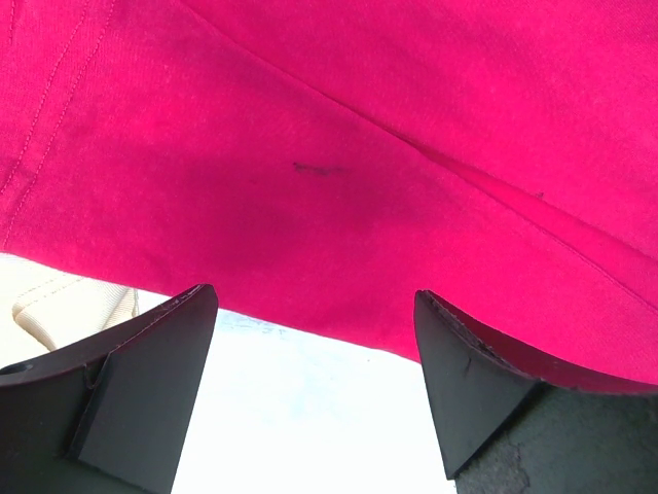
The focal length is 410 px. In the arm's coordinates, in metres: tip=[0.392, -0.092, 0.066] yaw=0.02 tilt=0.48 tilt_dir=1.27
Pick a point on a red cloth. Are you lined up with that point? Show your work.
Red cloth: pixel (325, 160)
Spot straight below the gripper: (301, 247)
Error right in the image ≈ 0.011 m
Error up in the image ≈ 0.041 m
Image right, in the arm's axes = (cos(yaw), sin(yaw)) = (cos(0.02), sin(0.02)) = (1.000, 0.020)
Image up, in the arm's axes = (-sin(yaw), cos(yaw)) = (-0.020, 1.000)
Move = error right * image right + error up * image up = 0.011 * (1.000, 0.020) + 0.041 * (-0.020, 1.000) = (0.010, 0.041) m
New position = tip + move = (0.392, -0.092) + (0.010, 0.041) = (0.402, -0.051) m
Distance to move = sqrt(0.010^2 + 0.041^2) = 0.042 m
Lined up (within 0.02 m)? 0.042 >= 0.02, so no
